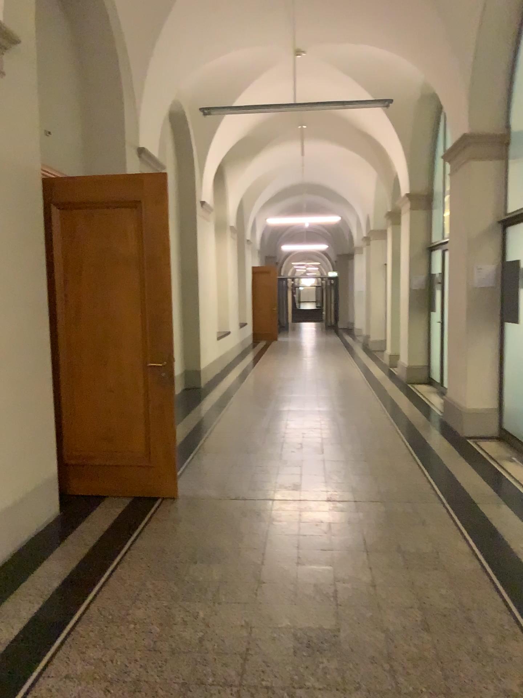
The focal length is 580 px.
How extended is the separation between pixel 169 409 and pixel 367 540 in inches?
66.2

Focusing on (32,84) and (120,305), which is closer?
(32,84)

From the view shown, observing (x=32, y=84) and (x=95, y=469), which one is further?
(x=95, y=469)

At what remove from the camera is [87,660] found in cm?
241

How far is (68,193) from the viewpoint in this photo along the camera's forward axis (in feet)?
13.9

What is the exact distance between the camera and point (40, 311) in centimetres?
376

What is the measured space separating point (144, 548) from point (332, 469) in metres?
1.91

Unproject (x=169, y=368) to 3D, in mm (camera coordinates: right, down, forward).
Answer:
(-690, 156, 4277)

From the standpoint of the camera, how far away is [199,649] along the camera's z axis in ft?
8.14

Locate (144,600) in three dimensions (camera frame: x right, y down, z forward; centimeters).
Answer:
(-59, 125, 288)

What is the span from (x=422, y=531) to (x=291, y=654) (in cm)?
150

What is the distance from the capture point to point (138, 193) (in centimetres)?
412

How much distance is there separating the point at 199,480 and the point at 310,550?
60.6 inches

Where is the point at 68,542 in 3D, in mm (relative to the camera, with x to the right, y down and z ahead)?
(-1188, 1194, 3547)

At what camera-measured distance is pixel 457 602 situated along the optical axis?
111 inches

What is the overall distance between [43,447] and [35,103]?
219cm

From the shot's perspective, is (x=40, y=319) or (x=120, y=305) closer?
(x=40, y=319)

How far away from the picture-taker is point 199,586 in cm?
300

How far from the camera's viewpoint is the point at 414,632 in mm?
2580

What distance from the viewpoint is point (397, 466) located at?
4855 mm

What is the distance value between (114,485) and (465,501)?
8.42 ft
